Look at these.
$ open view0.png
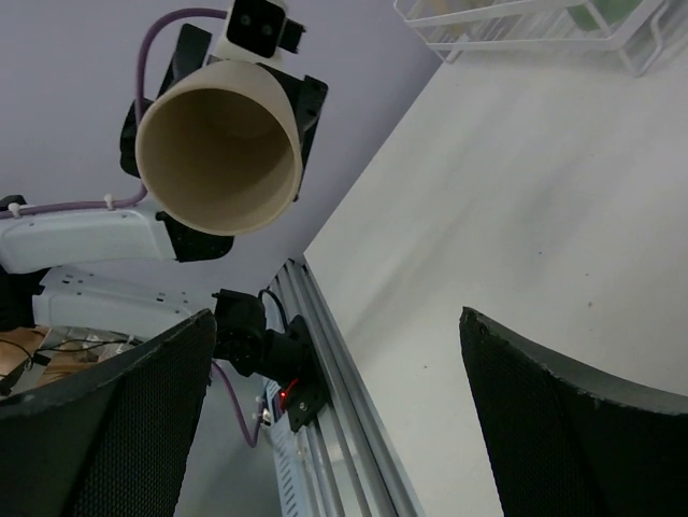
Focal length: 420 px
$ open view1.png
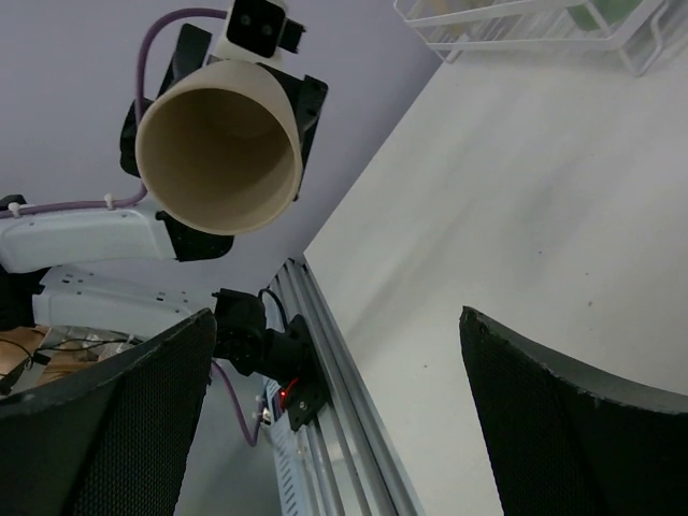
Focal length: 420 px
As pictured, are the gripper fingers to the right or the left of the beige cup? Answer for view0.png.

right

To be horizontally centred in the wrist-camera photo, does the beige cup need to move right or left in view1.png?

right

